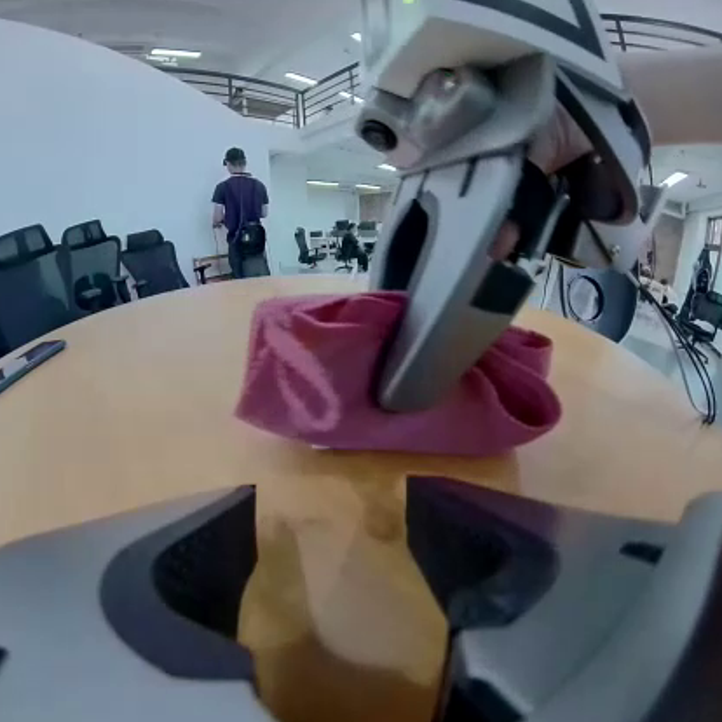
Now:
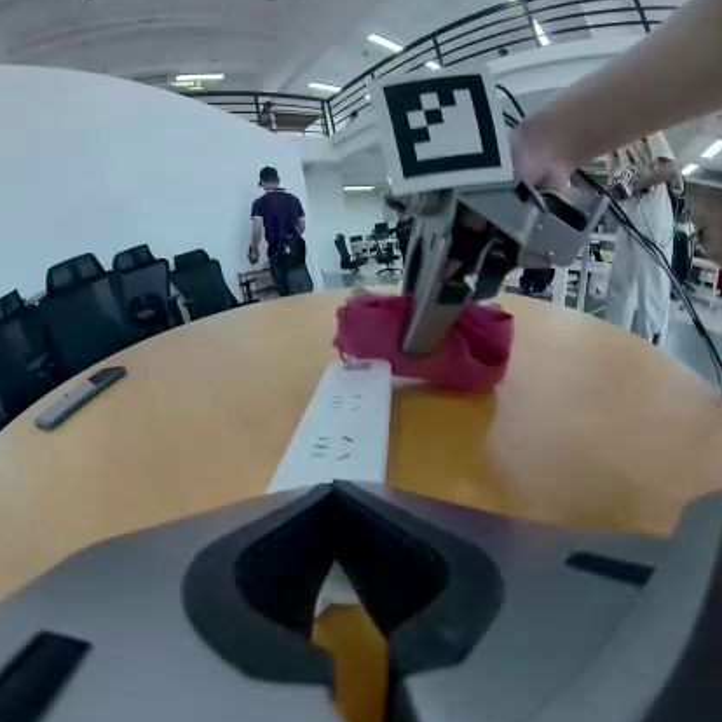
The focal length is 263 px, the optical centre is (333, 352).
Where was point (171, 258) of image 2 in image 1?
[124, 237]
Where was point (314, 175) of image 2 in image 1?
[280, 165]
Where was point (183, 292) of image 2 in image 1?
[134, 273]
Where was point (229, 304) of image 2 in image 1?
[180, 287]
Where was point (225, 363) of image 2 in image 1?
[181, 339]
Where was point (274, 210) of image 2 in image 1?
[237, 195]
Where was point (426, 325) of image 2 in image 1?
moved
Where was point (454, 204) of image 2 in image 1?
moved
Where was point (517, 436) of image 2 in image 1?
hidden
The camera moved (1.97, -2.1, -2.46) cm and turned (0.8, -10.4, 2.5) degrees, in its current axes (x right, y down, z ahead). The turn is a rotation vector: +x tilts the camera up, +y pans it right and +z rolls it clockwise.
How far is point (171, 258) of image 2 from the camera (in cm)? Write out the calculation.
Match in image 1: (124, 237)
Lens distortion: too large to triangulate
Depth ≈ 239.1 cm
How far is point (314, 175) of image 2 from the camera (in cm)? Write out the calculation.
Match in image 1: (280, 165)
Lens distortion: too large to triangulate
Depth ≈ 497.6 cm
